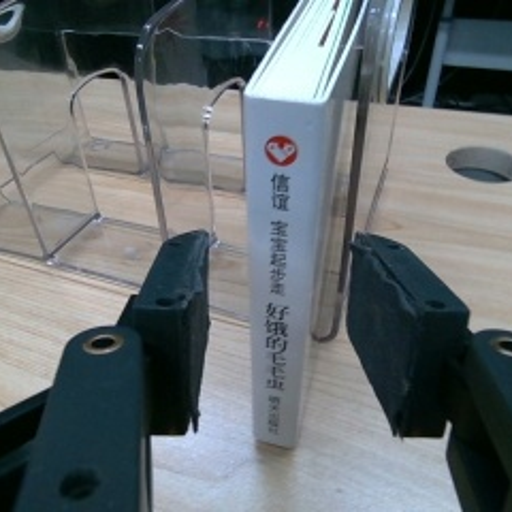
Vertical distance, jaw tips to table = 88 mm
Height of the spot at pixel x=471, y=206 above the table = 0 mm
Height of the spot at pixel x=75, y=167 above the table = 44 mm
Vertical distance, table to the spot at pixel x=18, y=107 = 88 mm
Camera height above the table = 166 mm
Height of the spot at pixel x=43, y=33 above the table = 111 mm
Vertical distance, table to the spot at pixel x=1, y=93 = 97 mm
